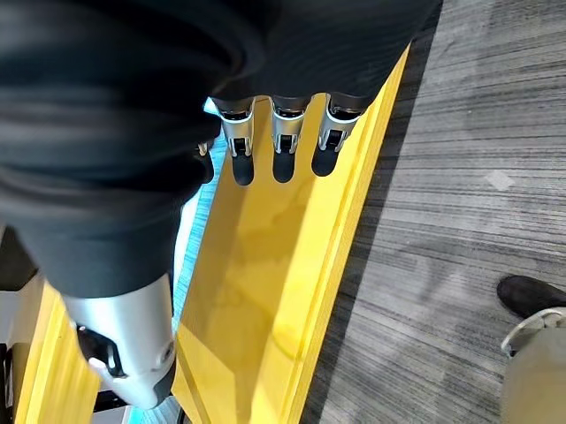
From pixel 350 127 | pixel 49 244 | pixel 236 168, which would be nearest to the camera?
pixel 49 244

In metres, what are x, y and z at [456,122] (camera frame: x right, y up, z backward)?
(0.366, 0.201, -0.548)

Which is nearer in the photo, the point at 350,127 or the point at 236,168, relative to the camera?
the point at 350,127

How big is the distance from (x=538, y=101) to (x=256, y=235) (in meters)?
0.552

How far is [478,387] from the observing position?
46.7cm

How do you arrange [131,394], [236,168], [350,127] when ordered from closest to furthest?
1. [131,394]
2. [350,127]
3. [236,168]

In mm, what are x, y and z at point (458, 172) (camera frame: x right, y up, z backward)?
(360, 101, -535)

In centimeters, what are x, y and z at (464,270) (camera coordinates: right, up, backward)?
(35.2, -8.2, -50.6)

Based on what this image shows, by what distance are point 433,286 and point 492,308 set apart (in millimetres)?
91

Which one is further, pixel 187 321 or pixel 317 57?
pixel 187 321

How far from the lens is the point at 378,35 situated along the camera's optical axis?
0.215 ft

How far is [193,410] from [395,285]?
54.1 centimetres

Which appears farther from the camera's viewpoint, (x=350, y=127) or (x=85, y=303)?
(x=350, y=127)

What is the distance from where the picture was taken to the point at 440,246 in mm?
536

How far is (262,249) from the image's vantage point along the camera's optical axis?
1.898 feet

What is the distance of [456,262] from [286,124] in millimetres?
511

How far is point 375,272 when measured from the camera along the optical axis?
23.92 inches

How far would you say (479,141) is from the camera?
520 millimetres

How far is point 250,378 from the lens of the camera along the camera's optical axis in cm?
54.0

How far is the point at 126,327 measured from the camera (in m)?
0.069

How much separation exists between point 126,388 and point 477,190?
0.613 m

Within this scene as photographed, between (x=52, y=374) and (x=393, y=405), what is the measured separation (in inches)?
22.69

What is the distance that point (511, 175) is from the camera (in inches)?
19.05
